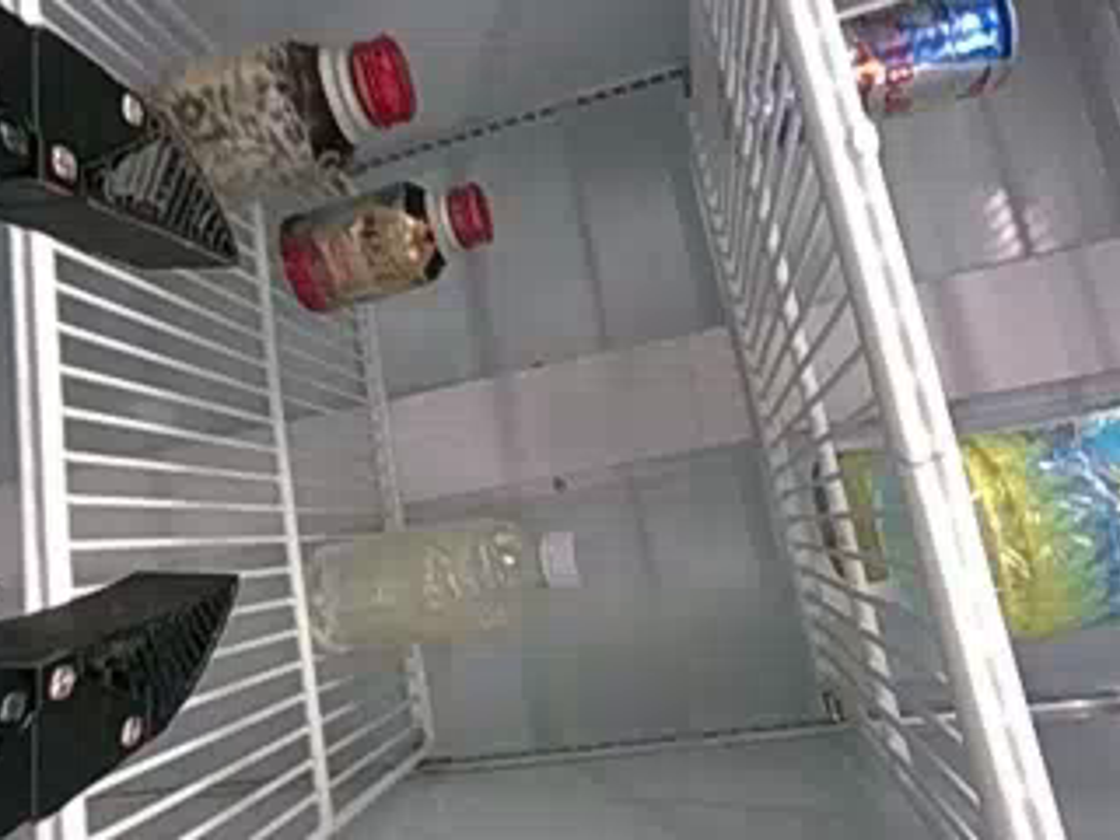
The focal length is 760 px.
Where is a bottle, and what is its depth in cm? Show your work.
Position in the image: (369, 250)
Endpoints: (289, 272), (489, 210)
Span in pixels = sqrt((489 - 289)**2 + (272 - 210)**2) = 209 px
Physical span ~ 12.7 cm
Depth = focal length * physical span / span in pixels = 760 * 12.7 / 209 = 46.2 cm
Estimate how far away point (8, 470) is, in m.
0.73
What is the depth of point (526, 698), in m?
0.55
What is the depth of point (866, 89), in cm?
38.3
